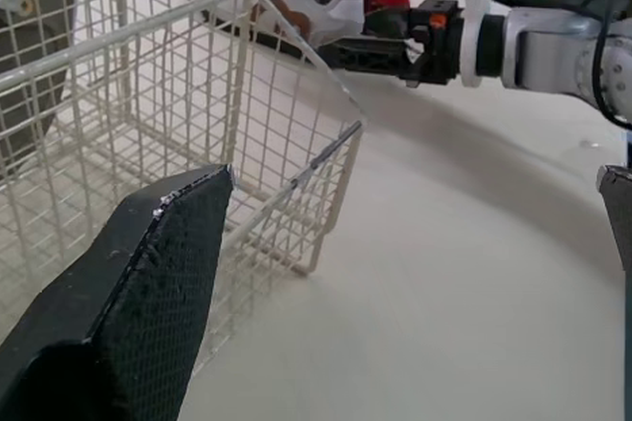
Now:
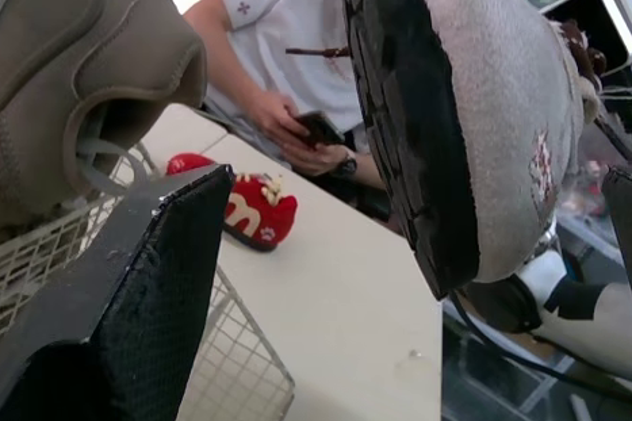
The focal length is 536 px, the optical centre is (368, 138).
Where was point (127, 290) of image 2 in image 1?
on the gripper
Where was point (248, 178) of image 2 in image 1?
out of view
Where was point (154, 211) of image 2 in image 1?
on the gripper
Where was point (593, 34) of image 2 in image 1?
out of view
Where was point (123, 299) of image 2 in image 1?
on the gripper
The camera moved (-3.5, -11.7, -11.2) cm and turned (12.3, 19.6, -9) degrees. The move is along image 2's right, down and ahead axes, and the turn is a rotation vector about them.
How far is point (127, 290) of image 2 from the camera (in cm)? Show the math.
Same point in image 1: it moves with the camera, so can't triangulate
Depth by eye ≈ 6.1 cm
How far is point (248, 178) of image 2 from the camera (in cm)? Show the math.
Same point in image 1: out of view, so can't triangulate
Depth by eye ≈ 60.2 cm
